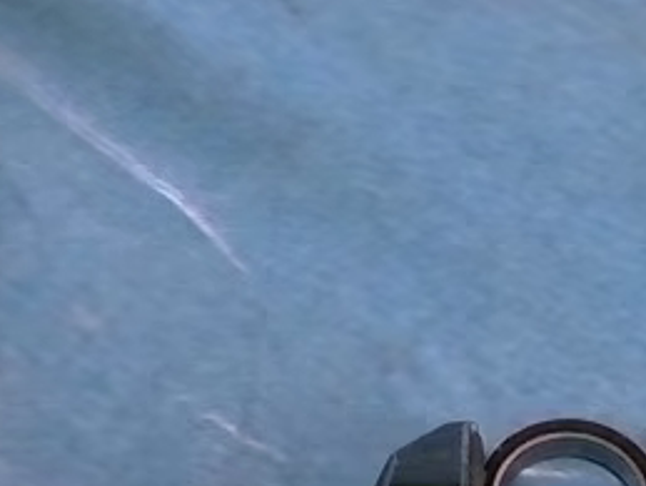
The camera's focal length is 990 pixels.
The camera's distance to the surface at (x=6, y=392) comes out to 11 centimetres.
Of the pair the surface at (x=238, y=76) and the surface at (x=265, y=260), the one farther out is the surface at (x=238, y=76).
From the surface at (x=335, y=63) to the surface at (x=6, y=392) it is 6 centimetres.
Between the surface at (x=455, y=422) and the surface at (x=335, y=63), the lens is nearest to the surface at (x=455, y=422).
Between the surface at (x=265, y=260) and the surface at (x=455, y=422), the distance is 4 centimetres.
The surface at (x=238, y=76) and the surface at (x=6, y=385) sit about 5 centimetres from each other.
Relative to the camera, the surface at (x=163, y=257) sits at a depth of 12 centimetres.
